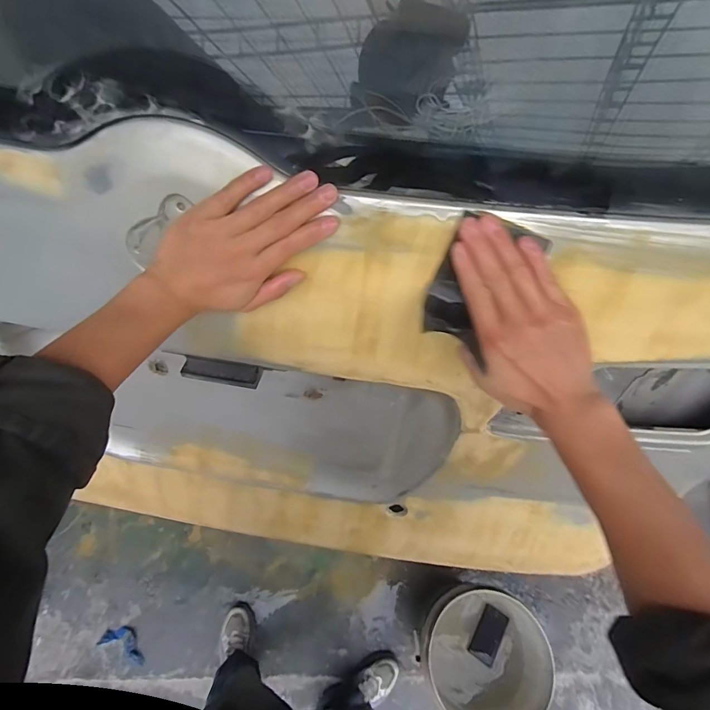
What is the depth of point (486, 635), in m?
1.100
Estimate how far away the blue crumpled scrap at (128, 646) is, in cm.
127.9
